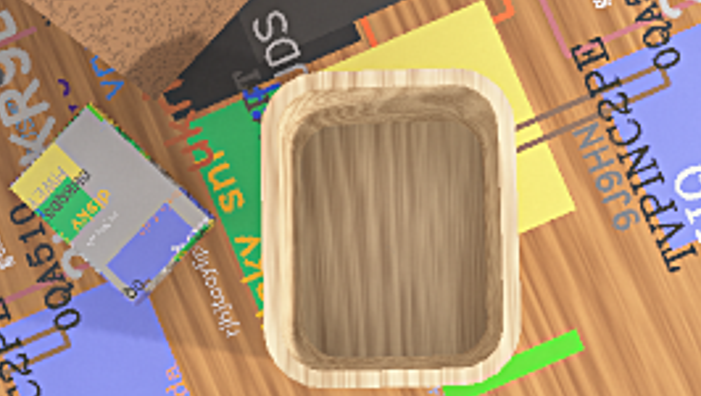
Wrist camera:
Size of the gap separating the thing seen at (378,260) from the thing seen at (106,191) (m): 0.02
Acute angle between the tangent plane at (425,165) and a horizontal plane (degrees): 0
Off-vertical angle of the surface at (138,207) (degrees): 90
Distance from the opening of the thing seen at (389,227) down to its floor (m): 0.05
